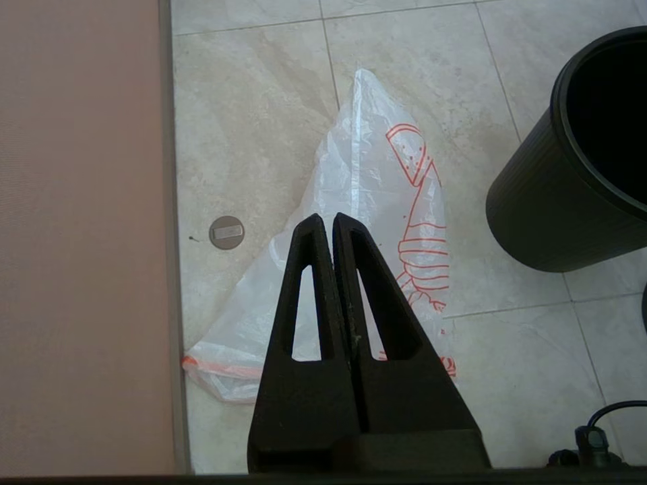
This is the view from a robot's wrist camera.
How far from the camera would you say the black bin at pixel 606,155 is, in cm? 69.2 cm
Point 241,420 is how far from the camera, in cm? 63.3 cm
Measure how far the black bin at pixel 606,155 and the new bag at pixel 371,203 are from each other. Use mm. 379 mm
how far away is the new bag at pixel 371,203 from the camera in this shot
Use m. 0.598 m
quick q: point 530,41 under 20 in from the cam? No
